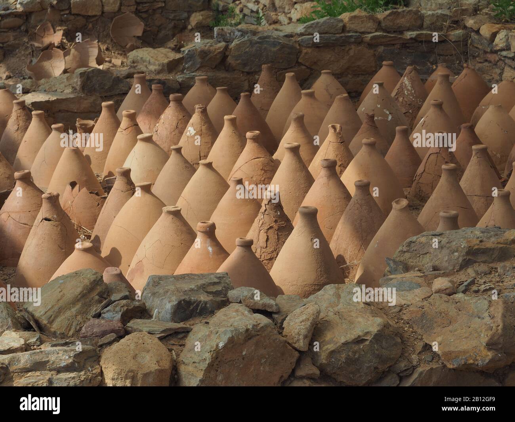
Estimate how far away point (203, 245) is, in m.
3.383
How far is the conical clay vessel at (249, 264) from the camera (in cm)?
316.4
